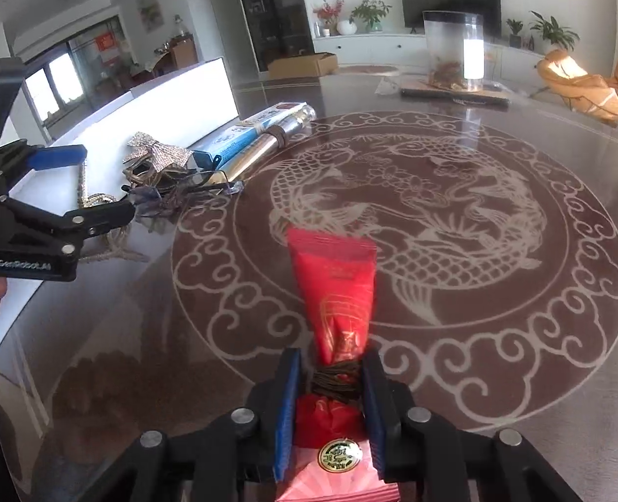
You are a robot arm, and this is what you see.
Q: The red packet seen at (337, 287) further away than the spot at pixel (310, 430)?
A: Yep.
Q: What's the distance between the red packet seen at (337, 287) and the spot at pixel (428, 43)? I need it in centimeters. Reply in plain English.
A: The direct distance between the red packet seen at (337, 287) and the spot at pixel (428, 43) works out to 41.9 centimeters.
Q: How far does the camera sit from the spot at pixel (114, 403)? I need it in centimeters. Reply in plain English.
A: The range from the camera to the spot at pixel (114, 403) is 13.0 centimeters.
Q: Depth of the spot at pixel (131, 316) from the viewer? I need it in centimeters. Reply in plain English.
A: In camera coordinates, the spot at pixel (131, 316) has a depth of 17.5 centimeters.
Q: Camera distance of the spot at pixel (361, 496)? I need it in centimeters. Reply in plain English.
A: The spot at pixel (361, 496) lies at roughly 6.8 centimeters from the camera.
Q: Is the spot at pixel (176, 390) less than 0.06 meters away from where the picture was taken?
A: Nope.
